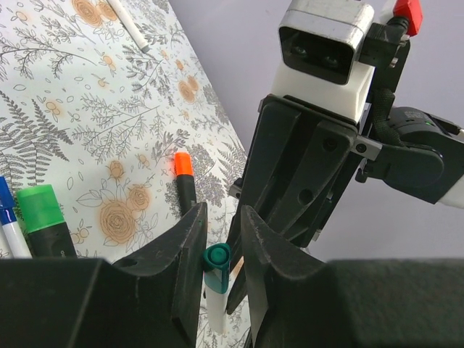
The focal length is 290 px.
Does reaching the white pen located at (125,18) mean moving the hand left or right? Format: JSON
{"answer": "left"}
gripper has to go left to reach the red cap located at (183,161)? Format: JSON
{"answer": true}
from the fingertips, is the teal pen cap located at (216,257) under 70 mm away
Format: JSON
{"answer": true}
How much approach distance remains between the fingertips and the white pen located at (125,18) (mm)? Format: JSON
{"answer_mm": 341}
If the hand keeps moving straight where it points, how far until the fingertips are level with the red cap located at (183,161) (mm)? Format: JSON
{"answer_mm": 178}
